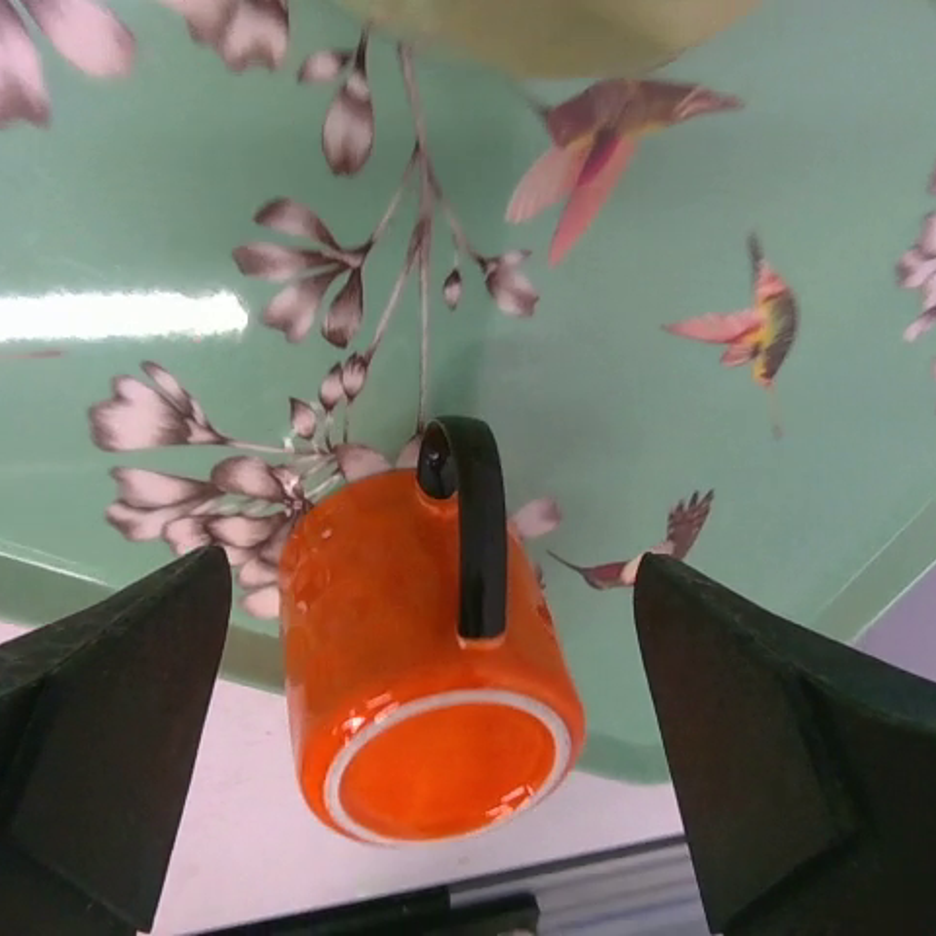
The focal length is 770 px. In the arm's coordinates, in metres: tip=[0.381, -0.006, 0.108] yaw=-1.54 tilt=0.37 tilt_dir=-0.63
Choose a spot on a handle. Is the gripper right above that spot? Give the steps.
Handle: pixel (457, 463)
Spot straight below the gripper: (360, 350)
Offset right in the picture ≈ 0.017 m
Offset up in the picture ≈ -0.010 m
Picture right, in the arm's axes = (cos(yaw), sin(yaw)) = (cos(-1.54), sin(-1.54)) = (0.031, -1.000)
Picture up, in the arm's axes = (-sin(yaw), cos(yaw)) = (1.000, 0.031)
Move = offset right * picture right + offset up * picture up = 0.017 * (0.031, -1.000) + (-0.010) * (1.000, 0.031) = (-0.009, -0.017) m
Goal = tip + move = (0.381, -0.006) + (-0.009, -0.017) = (0.372, -0.023) m
Length of the move = sqrt((-0.009)^2 + (-0.017)^2) = 0.019 m
Lined up (within 0.02 m)? 0.019 < 0.02, so yes
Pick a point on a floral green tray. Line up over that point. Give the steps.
Floral green tray: pixel (755, 340)
Spot straight below the gripper: (360, 350)
Offset right in the picture ≈ 0.135 m
Offset up in the picture ≈ -0.010 m
Picture right, in the arm's axes = (cos(yaw), sin(yaw)) = (cos(-1.54), sin(-1.54)) = (0.031, -1.000)
Picture up, in the arm's axes = (-sin(yaw), cos(yaw)) = (1.000, 0.031)
Move = offset right * picture right + offset up * picture up = 0.135 * (0.031, -1.000) + (-0.010) * (1.000, 0.031) = (-0.006, -0.135) m
Goal = tip + move = (0.381, -0.006) + (-0.006, -0.135) = (0.375, -0.141) m
Length of the move = sqrt((-0.006)^2 + (-0.135)^2) = 0.135 m
Lined up before moving (within 0.02 m)? 0.135 >= 0.02, so no
